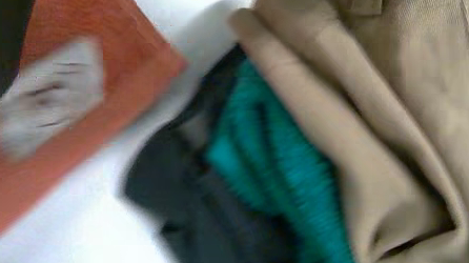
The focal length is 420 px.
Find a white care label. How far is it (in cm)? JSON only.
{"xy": [49, 95], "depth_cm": 19.9}
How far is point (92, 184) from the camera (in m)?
0.20
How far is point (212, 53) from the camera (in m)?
0.34
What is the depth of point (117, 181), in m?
0.21
